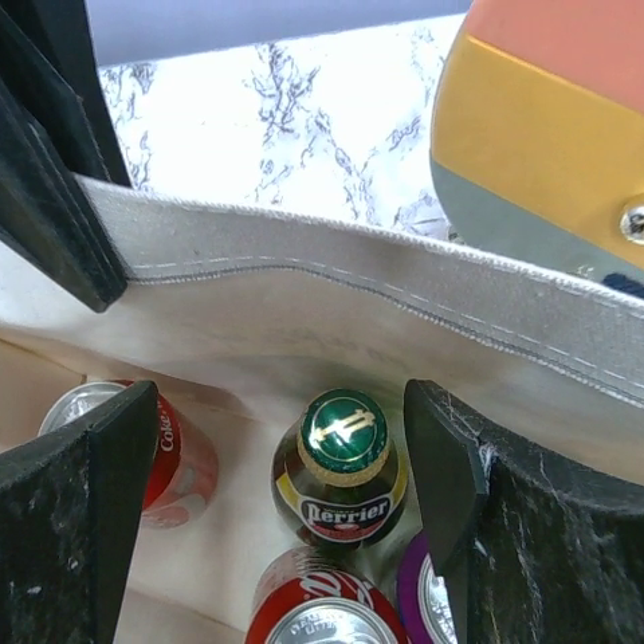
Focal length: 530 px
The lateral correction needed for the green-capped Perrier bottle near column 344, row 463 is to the right.
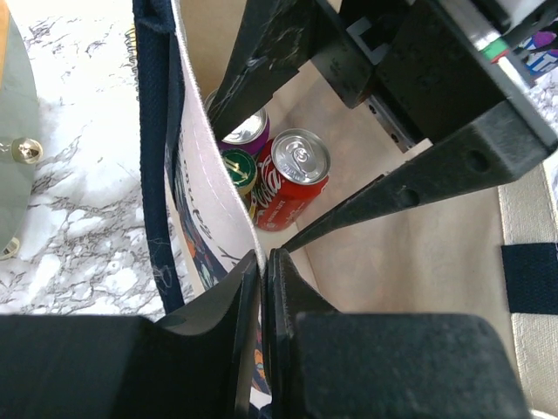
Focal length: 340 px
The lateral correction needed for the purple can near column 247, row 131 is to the left.
